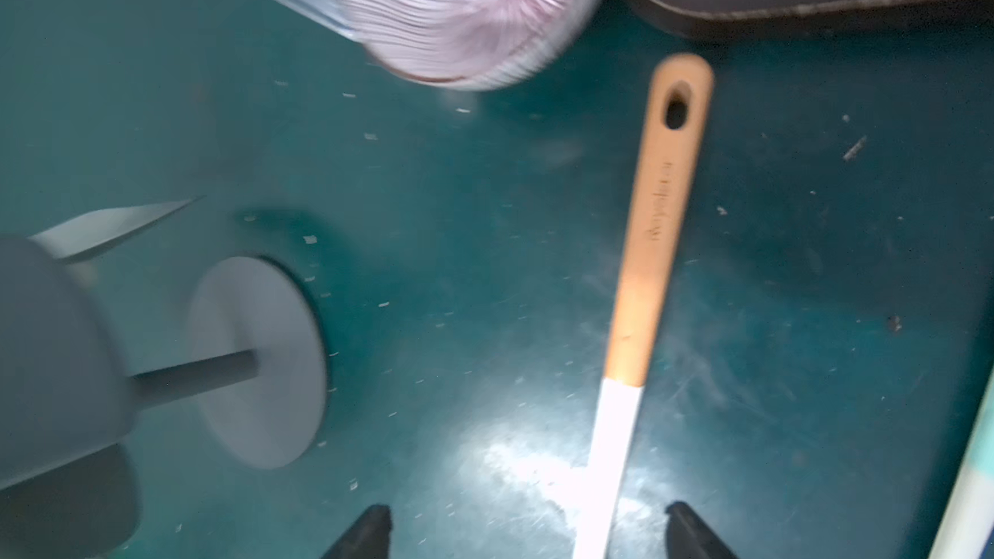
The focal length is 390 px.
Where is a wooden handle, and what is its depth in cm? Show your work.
Pixel: (681, 84)
Edges: (630, 213), (681, 224)
Span in pixels = sqrt((681 - 630)**2 + (224 - 213)**2) = 52 px
Physical span ~ 2.0 cm
Depth = focal length * physical span / span in pixels = 390 * 2.0 / 52 = 15.0 cm
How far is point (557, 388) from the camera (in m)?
0.192
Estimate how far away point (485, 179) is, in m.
0.198
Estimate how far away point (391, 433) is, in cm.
23.5
